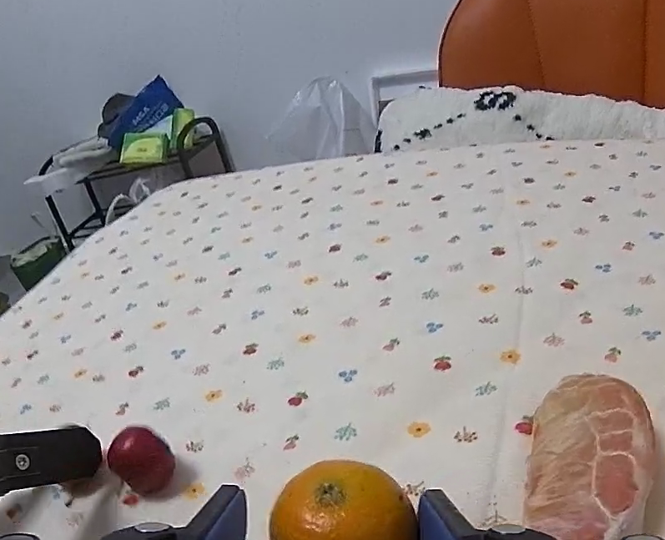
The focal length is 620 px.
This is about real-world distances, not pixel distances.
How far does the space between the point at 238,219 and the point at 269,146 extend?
1.492 meters

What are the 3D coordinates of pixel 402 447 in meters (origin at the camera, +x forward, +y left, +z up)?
(0.196, -0.023, -0.057)

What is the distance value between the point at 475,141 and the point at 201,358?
473 mm

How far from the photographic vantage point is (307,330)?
0.888 ft

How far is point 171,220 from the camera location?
1.438 feet

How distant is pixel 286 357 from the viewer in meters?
0.257

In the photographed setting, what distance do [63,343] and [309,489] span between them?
235 millimetres

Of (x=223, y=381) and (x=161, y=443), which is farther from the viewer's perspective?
(x=223, y=381)

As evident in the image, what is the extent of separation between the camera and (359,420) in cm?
21.3

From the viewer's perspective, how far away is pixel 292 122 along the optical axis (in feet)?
4.951

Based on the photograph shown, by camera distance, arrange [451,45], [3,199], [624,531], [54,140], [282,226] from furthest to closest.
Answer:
[3,199], [54,140], [451,45], [282,226], [624,531]

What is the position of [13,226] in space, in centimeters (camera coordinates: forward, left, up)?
(241.4, 135.0, 21.8)

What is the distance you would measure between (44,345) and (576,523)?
0.967 feet

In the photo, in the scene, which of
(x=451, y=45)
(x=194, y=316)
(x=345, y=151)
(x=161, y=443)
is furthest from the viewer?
(x=345, y=151)

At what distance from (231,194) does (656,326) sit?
318mm

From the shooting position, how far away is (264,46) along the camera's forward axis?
1688 millimetres

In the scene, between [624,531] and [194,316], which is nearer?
[624,531]

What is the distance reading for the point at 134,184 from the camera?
1878mm

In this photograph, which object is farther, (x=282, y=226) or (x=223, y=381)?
(x=282, y=226)

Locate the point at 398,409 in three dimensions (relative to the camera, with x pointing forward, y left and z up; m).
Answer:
(0.213, -0.023, -0.048)

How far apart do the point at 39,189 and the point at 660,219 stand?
1.969m

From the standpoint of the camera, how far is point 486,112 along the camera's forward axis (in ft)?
2.142

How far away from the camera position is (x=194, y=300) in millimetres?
324
